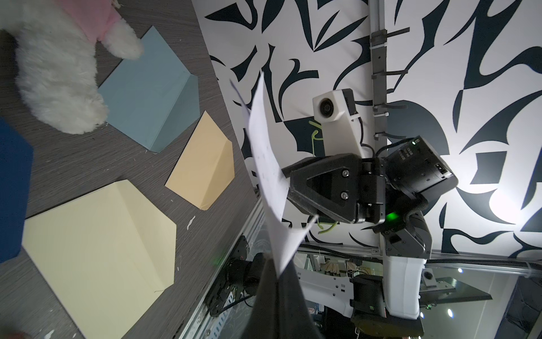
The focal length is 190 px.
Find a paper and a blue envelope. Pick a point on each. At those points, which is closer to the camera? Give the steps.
Paper: pixel (98, 245), depth ~ 28.4 cm
Blue envelope: pixel (149, 93), depth ~ 37.3 cm
Depths: 28.4 < 37.3
Answer: paper
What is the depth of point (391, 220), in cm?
26.5
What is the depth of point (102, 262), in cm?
28.7
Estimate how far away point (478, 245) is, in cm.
60.7
